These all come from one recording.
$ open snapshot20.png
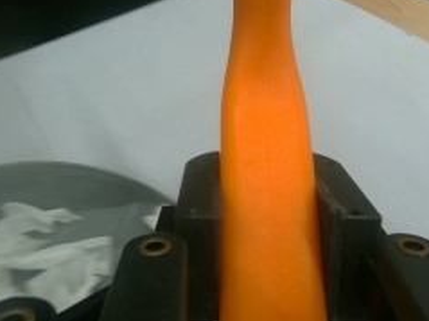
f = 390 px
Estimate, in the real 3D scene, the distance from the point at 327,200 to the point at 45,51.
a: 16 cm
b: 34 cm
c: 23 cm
b
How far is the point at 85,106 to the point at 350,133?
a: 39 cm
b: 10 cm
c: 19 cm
c
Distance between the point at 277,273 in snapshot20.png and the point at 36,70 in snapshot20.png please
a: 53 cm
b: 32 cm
b
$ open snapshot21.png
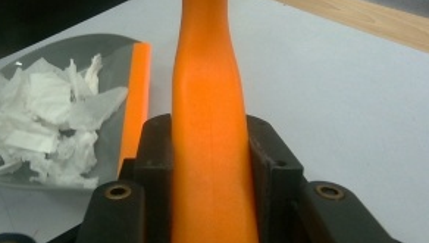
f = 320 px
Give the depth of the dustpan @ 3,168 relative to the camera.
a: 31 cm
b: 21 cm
b
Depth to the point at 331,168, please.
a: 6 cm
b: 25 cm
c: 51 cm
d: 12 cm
b
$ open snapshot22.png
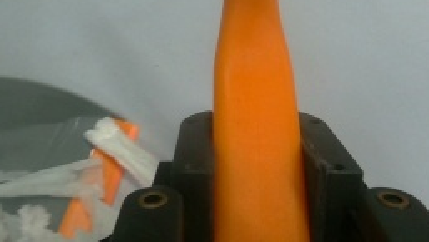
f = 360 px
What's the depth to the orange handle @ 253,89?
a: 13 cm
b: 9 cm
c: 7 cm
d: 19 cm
b
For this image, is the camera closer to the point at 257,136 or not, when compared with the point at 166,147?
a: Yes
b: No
a
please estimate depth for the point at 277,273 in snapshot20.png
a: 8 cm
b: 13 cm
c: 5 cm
a
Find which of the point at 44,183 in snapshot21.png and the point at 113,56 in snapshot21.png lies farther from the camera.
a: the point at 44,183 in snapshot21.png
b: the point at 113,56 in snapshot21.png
b
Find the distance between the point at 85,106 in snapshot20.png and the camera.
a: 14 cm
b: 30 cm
b
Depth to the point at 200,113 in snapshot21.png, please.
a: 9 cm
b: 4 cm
a
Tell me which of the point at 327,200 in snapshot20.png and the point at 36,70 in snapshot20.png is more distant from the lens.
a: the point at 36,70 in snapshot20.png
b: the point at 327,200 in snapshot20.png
a
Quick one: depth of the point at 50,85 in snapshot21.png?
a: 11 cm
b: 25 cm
b
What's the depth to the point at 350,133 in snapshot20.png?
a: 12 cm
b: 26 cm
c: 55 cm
b
